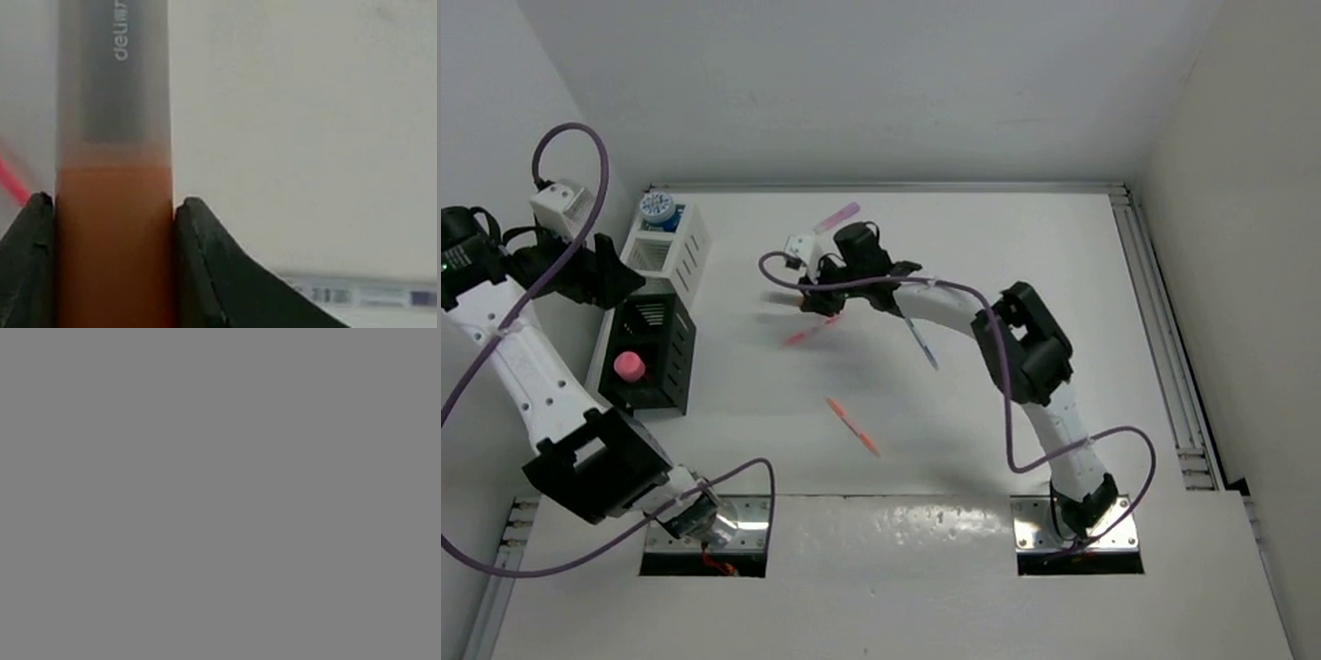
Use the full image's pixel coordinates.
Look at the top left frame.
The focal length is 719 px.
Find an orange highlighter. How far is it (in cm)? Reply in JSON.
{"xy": [115, 122], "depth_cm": 14.1}
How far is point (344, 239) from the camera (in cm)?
26.4
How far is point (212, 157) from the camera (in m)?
0.268
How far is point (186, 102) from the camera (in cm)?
27.2
